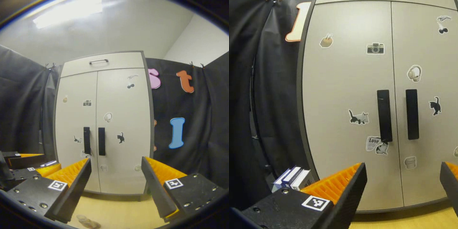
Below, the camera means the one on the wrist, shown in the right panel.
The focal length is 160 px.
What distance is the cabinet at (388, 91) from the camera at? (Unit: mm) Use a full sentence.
The cabinet at (388, 91) is at a depth of 335 millimetres.
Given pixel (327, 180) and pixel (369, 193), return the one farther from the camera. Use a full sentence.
Between pixel (327, 180) and pixel (369, 193), the one lying at greater depth is pixel (369, 193).
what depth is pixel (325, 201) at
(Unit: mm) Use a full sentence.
The camera sees pixel (325, 201) at a depth of 83 millimetres.
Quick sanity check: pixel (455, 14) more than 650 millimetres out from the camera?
nope
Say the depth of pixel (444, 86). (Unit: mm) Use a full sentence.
Pixel (444, 86) sits 334 millimetres from the camera.
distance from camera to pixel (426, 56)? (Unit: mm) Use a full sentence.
The estimated depth of pixel (426, 56) from the camera is 331 millimetres.
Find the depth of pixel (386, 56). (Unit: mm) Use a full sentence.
In camera coordinates, pixel (386, 56) has a depth of 350 millimetres.
